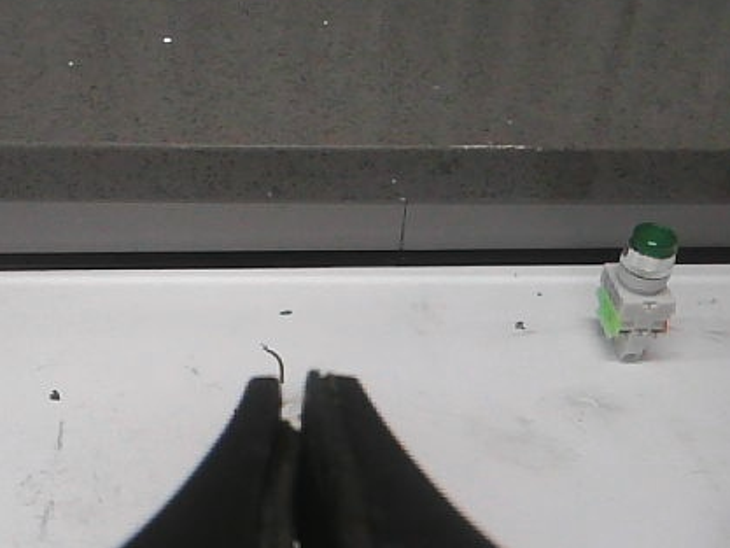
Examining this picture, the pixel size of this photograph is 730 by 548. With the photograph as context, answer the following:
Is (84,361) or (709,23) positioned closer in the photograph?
(84,361)

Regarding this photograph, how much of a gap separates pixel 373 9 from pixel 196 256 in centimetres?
26.0

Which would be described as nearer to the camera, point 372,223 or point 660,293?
point 660,293

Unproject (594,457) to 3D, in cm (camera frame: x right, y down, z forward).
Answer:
(11.9, 9.6, 46.4)

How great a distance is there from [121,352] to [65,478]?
0.091 metres

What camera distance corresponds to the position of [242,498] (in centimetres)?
8.6

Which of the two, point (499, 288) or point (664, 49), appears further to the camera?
point (664, 49)

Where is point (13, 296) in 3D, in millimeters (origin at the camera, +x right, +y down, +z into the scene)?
(-222, 14, 531)

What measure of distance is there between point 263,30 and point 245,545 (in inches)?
23.86

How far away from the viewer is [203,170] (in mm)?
516

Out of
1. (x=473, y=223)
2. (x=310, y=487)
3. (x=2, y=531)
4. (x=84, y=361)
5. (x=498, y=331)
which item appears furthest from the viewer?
(x=473, y=223)

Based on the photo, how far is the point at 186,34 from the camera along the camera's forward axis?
62.8 centimetres

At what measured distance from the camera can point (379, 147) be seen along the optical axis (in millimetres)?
517

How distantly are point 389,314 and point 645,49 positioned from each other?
0.289 meters

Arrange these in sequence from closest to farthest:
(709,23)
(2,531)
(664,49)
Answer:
(2,531) < (664,49) < (709,23)

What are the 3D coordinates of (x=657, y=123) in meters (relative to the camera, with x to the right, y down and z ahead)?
(0.184, -0.096, 0.556)

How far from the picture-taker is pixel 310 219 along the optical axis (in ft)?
1.833

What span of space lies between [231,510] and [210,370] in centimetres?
41.9

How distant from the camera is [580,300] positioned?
56.5 cm

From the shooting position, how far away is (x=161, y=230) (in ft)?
1.810

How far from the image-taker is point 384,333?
20.84 inches

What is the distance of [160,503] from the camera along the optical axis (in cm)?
42.1

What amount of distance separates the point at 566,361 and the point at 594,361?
1.6cm
